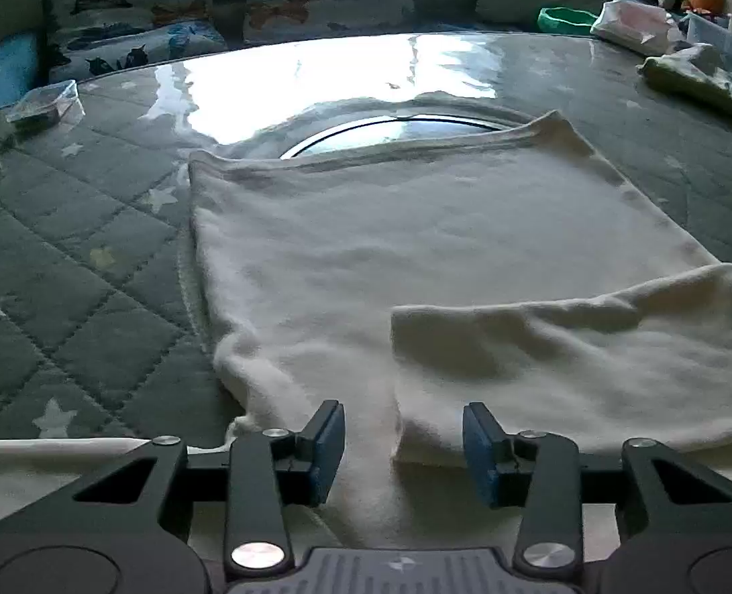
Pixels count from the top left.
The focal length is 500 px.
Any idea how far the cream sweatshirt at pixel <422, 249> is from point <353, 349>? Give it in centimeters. 7.7 centimeters
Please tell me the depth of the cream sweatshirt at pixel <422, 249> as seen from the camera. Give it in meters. 0.264 meters
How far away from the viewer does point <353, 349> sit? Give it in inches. 8.5 inches
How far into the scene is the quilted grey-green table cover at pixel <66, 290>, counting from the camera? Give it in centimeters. 24.2 centimeters
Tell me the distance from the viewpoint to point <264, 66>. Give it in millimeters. 464 millimeters
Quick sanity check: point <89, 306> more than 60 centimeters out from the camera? no
